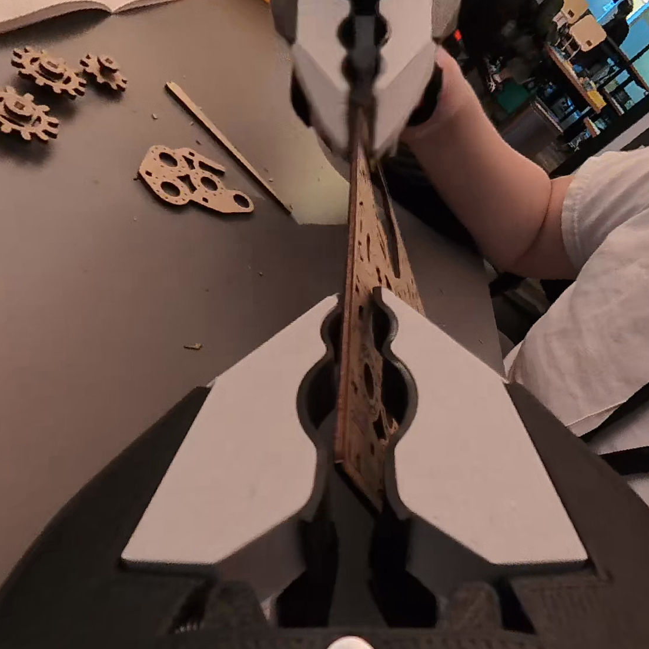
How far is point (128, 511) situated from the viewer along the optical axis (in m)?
0.07

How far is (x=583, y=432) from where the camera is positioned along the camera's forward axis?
12.04 inches

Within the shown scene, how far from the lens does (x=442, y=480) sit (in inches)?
2.89

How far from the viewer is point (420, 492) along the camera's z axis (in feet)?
0.23

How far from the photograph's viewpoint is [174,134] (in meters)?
0.28

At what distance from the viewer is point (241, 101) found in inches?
13.82

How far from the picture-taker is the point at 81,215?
216 mm

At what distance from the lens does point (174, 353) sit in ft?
0.68

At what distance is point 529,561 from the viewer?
0.199 feet
